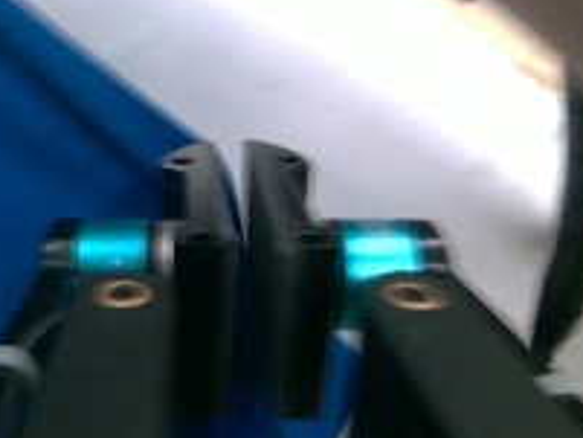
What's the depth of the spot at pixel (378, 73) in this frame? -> 8.9 in
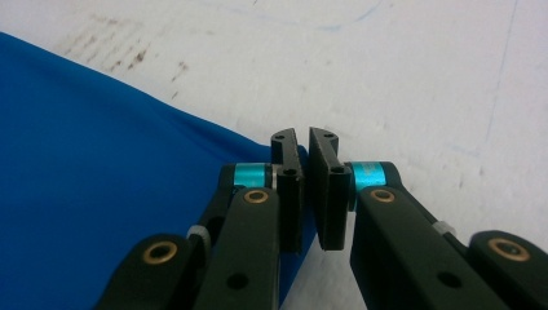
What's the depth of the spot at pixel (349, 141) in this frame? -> 5.0 in
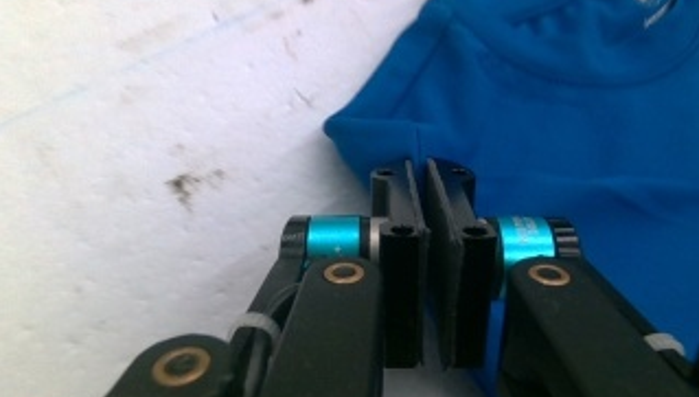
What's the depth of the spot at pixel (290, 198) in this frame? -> 4.8 in
